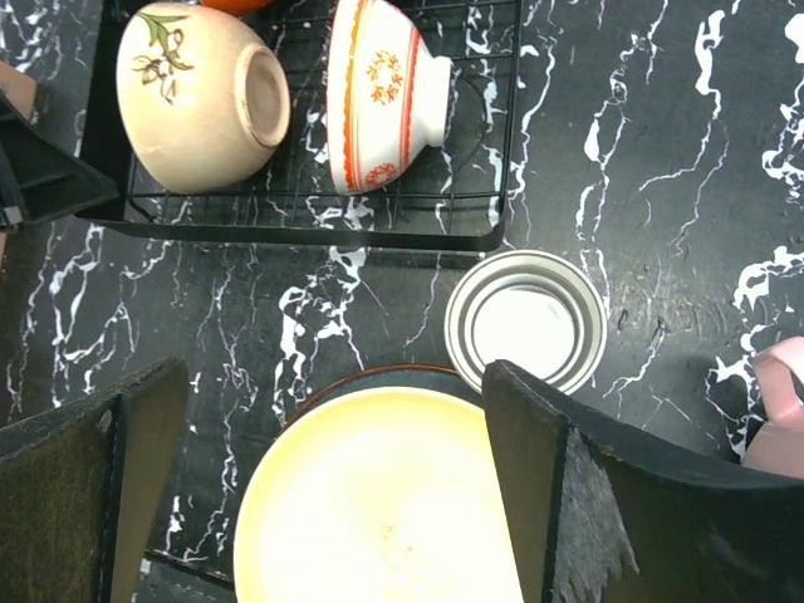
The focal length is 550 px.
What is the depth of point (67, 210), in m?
0.344
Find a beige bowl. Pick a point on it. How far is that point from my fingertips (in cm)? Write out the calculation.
Where the fingertips would meet: pixel (331, 371), depth ≈ 14.9 cm
Beige bowl: pixel (201, 87), depth ≈ 29.9 cm
Ahead = object depth - fingertip depth = 29.9 - 14.9 = 15.0 cm
Right of the fingertips ≈ -8.0 cm
Down from the fingertips ≈ -13.9 cm
Straight-line distance = sqrt(ahead^2 + right^2 + down^2) = sqrt(15.0^2 + (-8.0)^2 + (-13.9)^2) = 22.0 cm
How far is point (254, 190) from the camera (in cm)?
41.0
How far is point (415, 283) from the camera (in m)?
0.370
